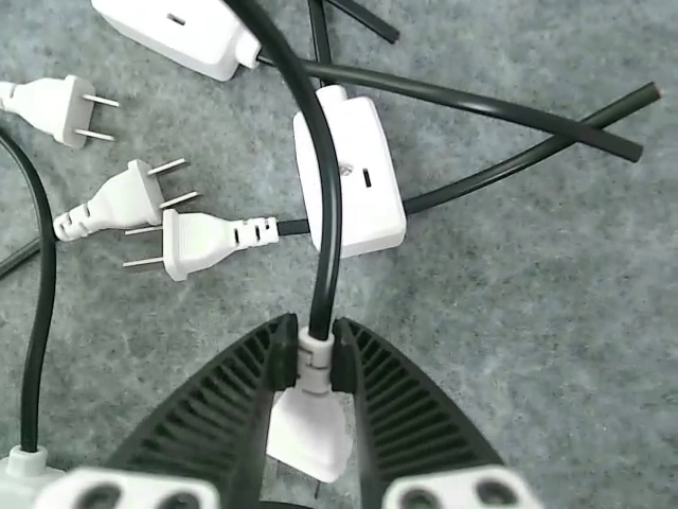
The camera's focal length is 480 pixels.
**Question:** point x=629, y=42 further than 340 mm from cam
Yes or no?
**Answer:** No

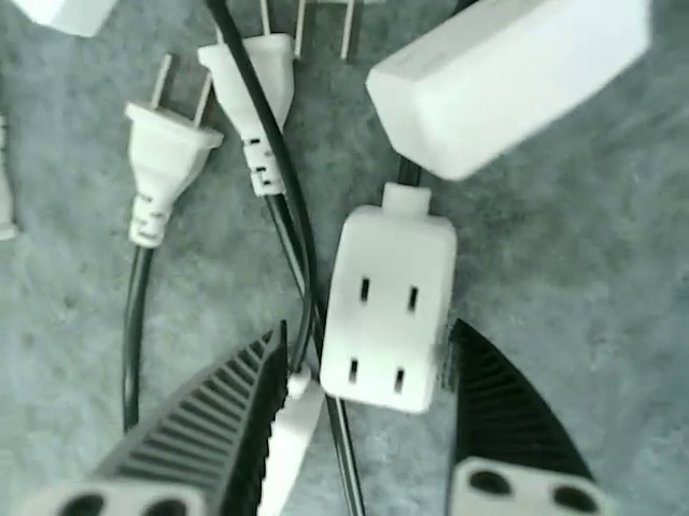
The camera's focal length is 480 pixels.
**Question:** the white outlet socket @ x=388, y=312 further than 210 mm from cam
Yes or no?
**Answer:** No

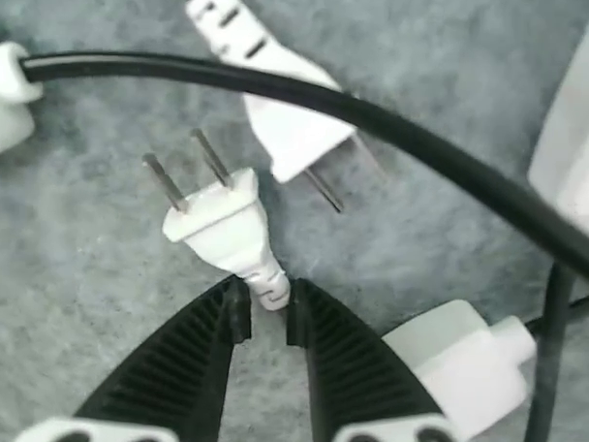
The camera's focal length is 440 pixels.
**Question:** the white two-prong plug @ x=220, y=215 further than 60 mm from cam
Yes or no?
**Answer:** Yes

